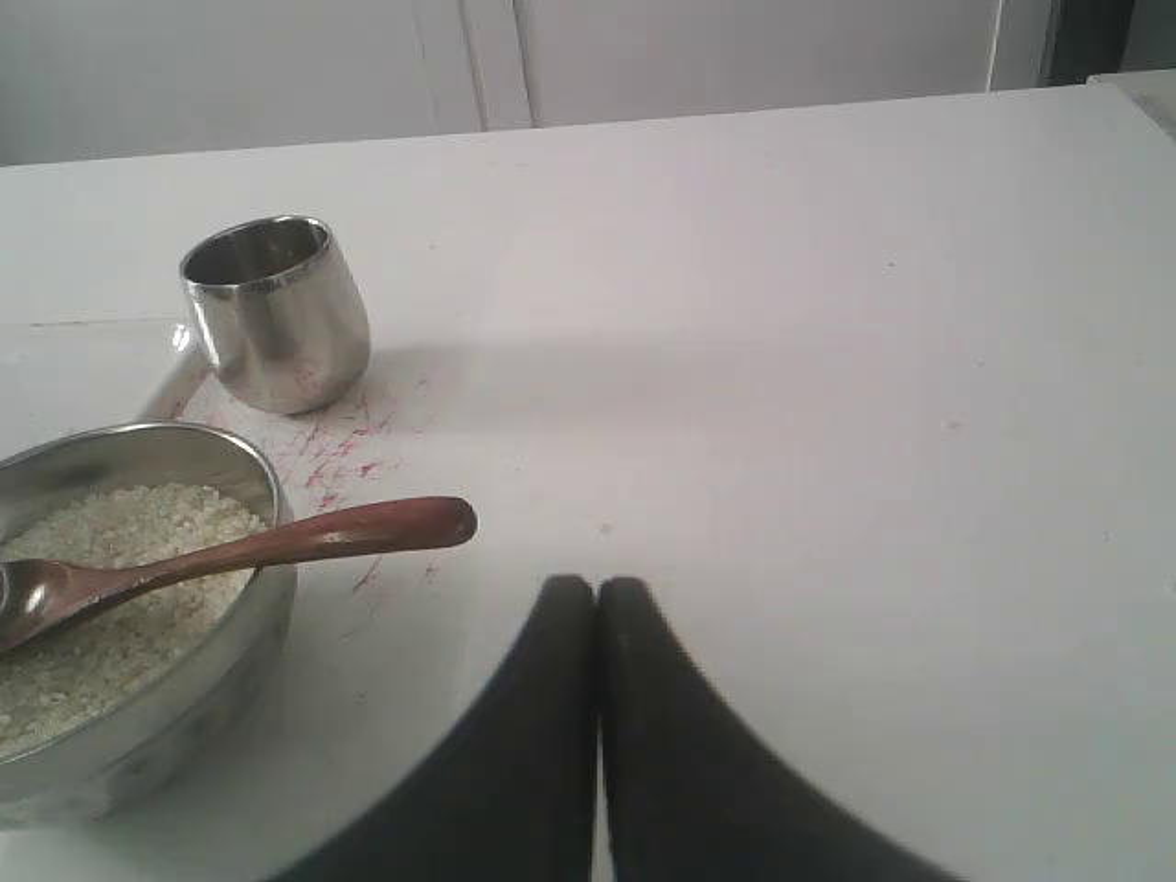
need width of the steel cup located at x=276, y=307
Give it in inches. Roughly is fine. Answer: Around 3 inches across.
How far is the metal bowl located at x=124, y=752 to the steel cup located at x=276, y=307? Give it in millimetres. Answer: Estimated: 210 millimetres.
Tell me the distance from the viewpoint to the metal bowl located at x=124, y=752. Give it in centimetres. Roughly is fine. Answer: It's 24 centimetres away.
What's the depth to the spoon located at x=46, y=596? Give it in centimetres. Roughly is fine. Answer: Roughly 29 centimetres.
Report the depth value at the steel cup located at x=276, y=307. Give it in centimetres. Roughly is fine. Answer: Estimated at 40 centimetres.
